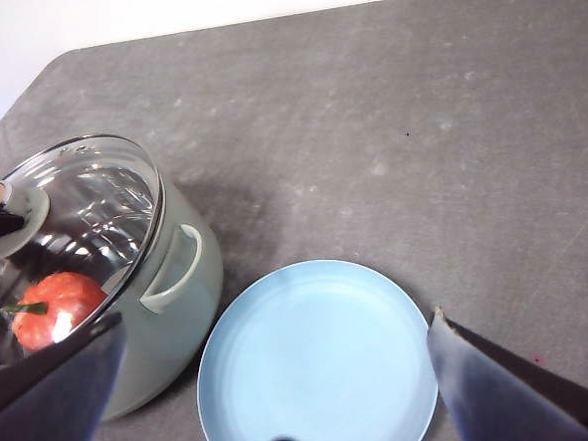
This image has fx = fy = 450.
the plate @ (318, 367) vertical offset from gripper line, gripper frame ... 17 centimeters down.
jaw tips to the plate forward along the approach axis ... 20 centimeters.
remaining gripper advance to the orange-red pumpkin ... 22 centimeters.
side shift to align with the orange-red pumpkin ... 19 centimeters left.
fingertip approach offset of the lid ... 34 centimeters.
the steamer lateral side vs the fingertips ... Left.
